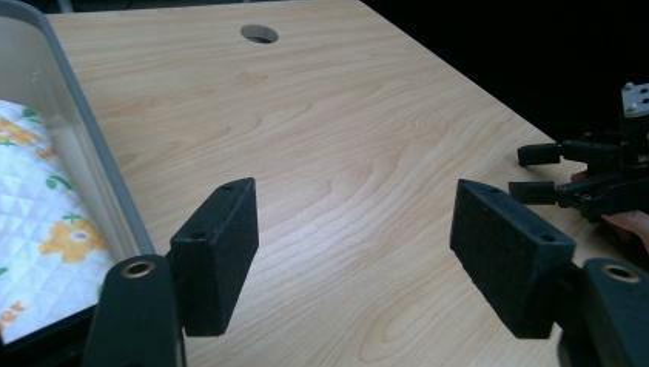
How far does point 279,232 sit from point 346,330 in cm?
8.5

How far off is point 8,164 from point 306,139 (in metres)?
0.22

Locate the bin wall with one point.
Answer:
[90,164]

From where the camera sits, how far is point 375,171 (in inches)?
12.74

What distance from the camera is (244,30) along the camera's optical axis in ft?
1.44

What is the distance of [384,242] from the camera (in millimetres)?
272

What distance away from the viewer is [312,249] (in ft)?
0.83

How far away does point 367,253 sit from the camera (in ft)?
0.86

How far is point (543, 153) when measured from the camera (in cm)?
36.8

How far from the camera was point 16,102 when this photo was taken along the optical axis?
247mm

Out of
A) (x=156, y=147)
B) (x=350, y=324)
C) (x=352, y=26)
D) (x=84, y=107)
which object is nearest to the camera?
(x=84, y=107)

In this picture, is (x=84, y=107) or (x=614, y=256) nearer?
(x=84, y=107)

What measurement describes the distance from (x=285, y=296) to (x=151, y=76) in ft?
0.86

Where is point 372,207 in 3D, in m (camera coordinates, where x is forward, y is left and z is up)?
(0.294, -0.042, -0.021)

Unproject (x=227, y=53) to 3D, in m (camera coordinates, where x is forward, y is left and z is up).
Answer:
(0.393, 0.115, 0.154)

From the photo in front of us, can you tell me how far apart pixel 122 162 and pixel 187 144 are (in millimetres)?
52

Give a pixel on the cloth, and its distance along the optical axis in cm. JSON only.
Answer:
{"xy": [43, 230], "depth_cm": 18.0}

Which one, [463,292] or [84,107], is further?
[463,292]

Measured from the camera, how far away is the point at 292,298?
0.23 metres
